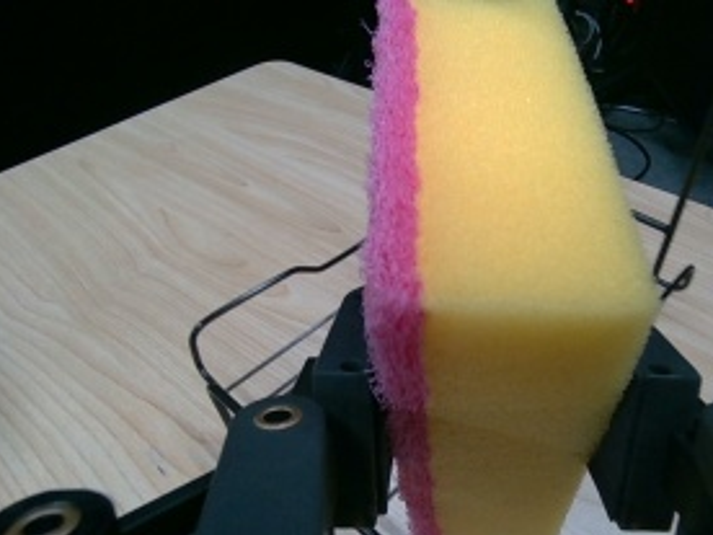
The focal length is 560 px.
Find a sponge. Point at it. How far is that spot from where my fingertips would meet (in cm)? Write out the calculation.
Where the fingertips would meet: at (480, 342), depth ~ 11.2 cm
Sponge: at (510, 290), depth ~ 4.7 cm
Forward = object depth - fingertip depth = 4.7 - 11.2 = -6.5 cm
Right of the fingertips ~ -0.3 cm
Down from the fingertips ~ -0.8 cm
Total distance = sqrt(forward**2 + right**2 + down**2) = sqrt((-6.5)**2 + (-0.3)**2 + (-0.8)**2) = 6.6 cm
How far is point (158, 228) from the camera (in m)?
0.390
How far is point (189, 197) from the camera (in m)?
0.417
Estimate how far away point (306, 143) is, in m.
0.469
